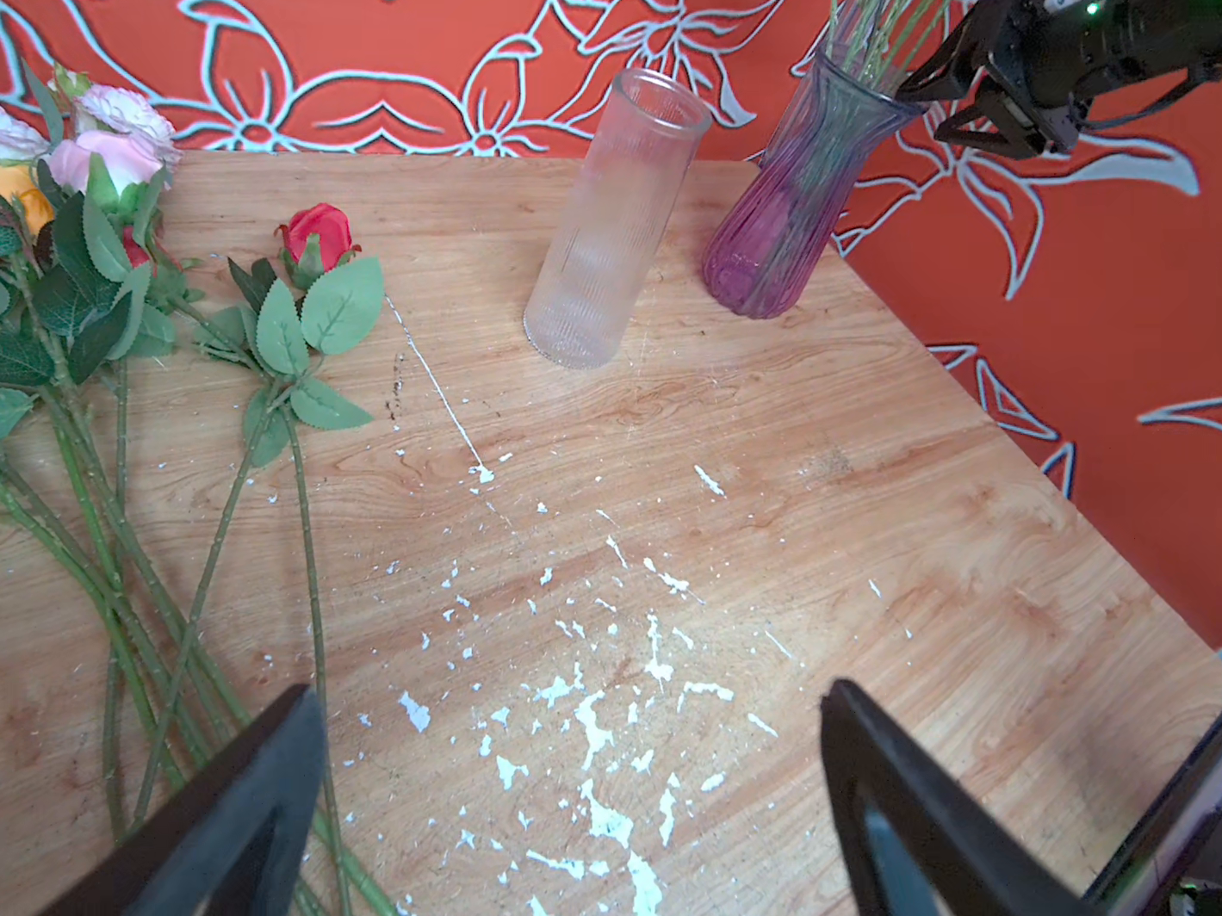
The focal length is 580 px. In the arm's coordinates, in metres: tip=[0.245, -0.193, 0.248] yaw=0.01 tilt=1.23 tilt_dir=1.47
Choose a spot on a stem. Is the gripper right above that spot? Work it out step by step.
Stem: pixel (333, 825)
Going straight down, the gripper lands at: (414, 873)
Error right in the picture ~ -0.039 m
Error up in the picture ~ 0.014 m
Picture right, in the arm's axes = (cos(yaw), sin(yaw)) = (cos(0.01), sin(0.01)) = (1.000, 0.010)
Picture up, in the arm's axes = (-sin(yaw), cos(yaw)) = (-0.010, 1.000)
Move = error right * picture right + error up * picture up = -0.039 * (1.000, 0.010) + 0.014 * (-0.010, 1.000) = (-0.039, 0.014) m
Goal = tip + move = (0.245, -0.193) + (-0.039, 0.014) = (0.206, -0.179) m
Distance to move = sqrt((-0.039)**2 + 0.014**2) = 0.041 m
Lined up (within 0.02 m)? 0.041 >= 0.02, so no
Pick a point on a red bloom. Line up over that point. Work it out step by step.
Red bloom: pixel (322, 222)
Going straight down, the gripper lands at: (414, 873)
Error right in the picture ~ -0.131 m
Error up in the picture ~ 0.352 m
Picture right, in the arm's axes = (cos(yaw), sin(yaw)) = (cos(0.01), sin(0.01)) = (1.000, 0.010)
Picture up, in the arm's axes = (-sin(yaw), cos(yaw)) = (-0.010, 1.000)
Move = error right * picture right + error up * picture up = -0.131 * (1.000, 0.010) + 0.352 * (-0.010, 1.000) = (-0.135, 0.351) m
Goal = tip + move = (0.245, -0.193) + (-0.135, 0.351) = (0.110, 0.158) m
Distance to move = sqrt((-0.135)**2 + 0.351**2) = 0.376 m
Lined up before moving (within 0.02 m)? 0.376 >= 0.02, so no
